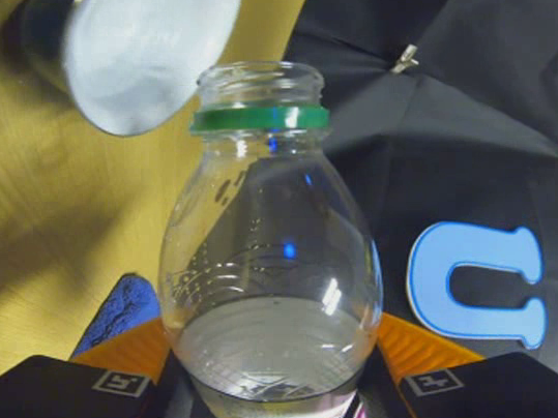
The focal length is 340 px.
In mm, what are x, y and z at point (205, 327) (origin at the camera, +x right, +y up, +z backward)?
(-20, -38, -85)

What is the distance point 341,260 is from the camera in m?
0.085

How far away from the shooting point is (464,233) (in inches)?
20.06

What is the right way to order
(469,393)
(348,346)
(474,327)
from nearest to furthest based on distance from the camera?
(469,393) < (348,346) < (474,327)

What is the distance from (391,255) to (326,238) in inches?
19.13

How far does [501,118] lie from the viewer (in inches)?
21.91

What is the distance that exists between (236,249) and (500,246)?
0.583 m

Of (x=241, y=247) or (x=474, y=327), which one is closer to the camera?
(x=241, y=247)

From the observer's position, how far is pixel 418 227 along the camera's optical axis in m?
0.532

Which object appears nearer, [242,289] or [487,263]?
[242,289]

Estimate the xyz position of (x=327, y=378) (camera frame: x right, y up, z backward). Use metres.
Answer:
(0.015, -0.059, -0.087)

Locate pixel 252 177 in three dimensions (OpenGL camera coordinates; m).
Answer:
(-0.007, 0.009, -0.081)

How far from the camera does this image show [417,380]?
2.94 inches

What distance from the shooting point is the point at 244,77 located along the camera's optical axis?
7.8 centimetres

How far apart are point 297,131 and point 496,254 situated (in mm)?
573

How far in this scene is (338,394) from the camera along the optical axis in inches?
3.61

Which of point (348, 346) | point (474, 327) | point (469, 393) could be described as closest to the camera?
point (469, 393)

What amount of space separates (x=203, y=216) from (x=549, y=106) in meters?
0.830

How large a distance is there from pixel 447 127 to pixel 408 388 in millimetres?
625

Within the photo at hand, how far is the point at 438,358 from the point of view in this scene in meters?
0.087

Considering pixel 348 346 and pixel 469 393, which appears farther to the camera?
pixel 348 346

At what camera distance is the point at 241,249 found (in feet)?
0.268

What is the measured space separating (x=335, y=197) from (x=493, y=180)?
58.8 centimetres
